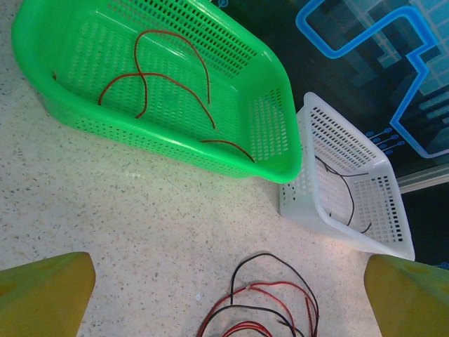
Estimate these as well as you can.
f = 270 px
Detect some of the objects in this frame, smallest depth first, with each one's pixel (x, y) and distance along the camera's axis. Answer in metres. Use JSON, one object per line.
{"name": "green plastic basket", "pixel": [68, 50], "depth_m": 0.338}
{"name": "red wire", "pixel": [253, 325], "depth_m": 0.365}
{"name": "white plastic basket", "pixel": [318, 199], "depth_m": 0.398}

